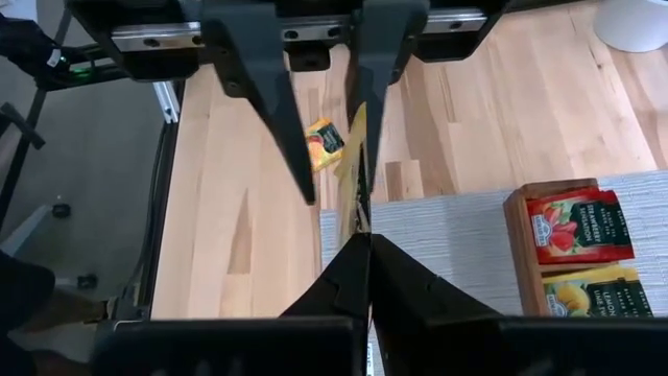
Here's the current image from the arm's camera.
The scene depth at the point at (x=534, y=257) is 33 cm.
Seen from the camera, the point at (x=528, y=124) lies at a depth of 44 cm.
Measured in 3D, the distance from the point at (x=92, y=272) to the point at (x=206, y=30) is 171 cm.
The point at (x=100, y=299) and the point at (x=539, y=274) sit about 163 cm from each other.
Comparing the point at (x=539, y=274) with the point at (x=92, y=272), the object at greater depth is the point at (x=92, y=272).
The scene depth at the point at (x=206, y=30) is 13 cm.
The depth of the point at (x=100, y=299) is 139 cm.
The distance from the camera to the point at (x=181, y=264) comes out to 45 cm.
